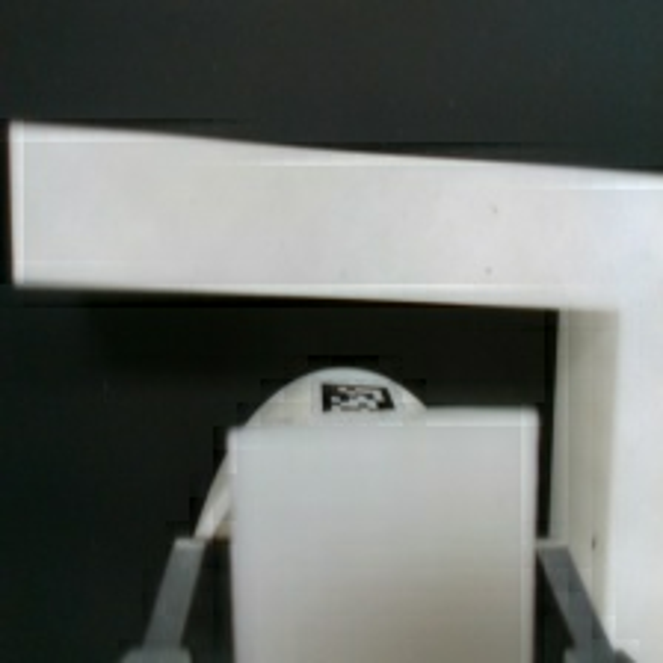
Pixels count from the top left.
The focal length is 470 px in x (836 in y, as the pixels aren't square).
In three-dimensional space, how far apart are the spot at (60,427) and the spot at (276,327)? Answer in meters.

0.066 m.

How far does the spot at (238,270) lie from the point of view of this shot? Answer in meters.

0.112 m.

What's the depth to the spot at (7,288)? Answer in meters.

0.137 m.

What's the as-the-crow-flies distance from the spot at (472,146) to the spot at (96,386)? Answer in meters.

0.121 m.

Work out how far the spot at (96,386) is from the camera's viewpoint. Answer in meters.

0.140 m.

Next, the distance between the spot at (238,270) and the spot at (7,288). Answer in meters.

0.077 m.

